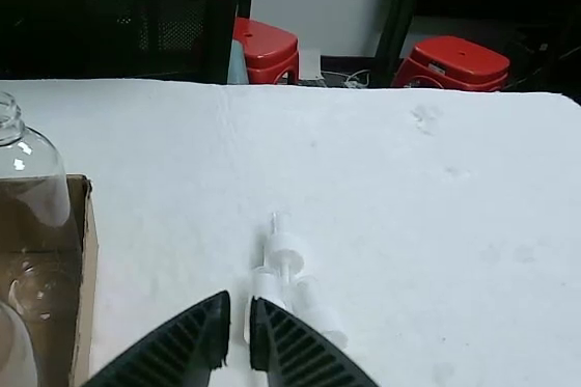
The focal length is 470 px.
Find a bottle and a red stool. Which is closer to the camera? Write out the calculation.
Bottle: at (10, 180), depth ≈ 18.9 cm
Red stool: at (448, 61), depth ≈ 156.6 cm
Comparison: 18.9 < 156.6
Closer to the camera: bottle
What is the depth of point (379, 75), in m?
2.294
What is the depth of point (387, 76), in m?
2.269
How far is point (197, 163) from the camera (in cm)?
36.6
